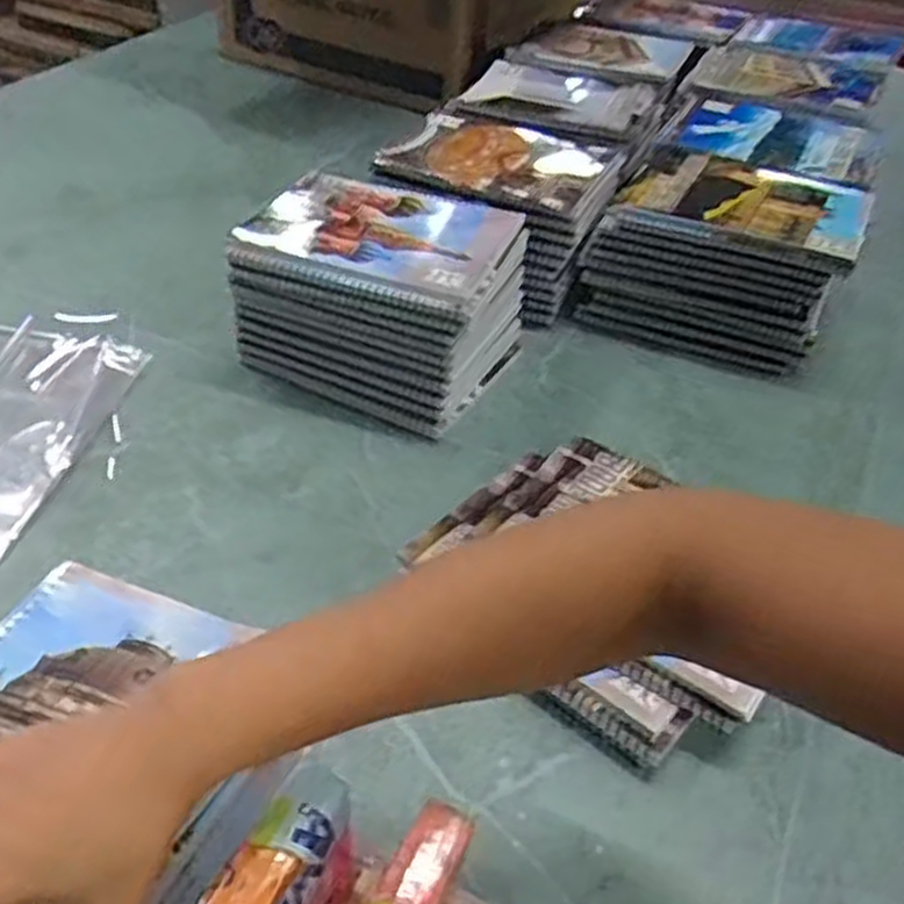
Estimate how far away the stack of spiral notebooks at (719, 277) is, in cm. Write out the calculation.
Opposite edges: (607, 209), (850, 272)
Real size ≈ 23.1 cm
Size in the image = √((850 - 607)² + (272 - 209)²) = 251 px
Focal length ≈ 930 px
Depth = focal length · real size / size in the image = 930 · 23.1 / 251 = 85.6 cm
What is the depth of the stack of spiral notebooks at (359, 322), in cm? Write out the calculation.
Opposite edges: (232, 297), (522, 297)
Real size ≈ 24.0 cm
Size in the image = 522 - 232 = 290 px
Depth = focal length · real size / size in the image = 930 · 24.0 / 290 = 77.0 cm
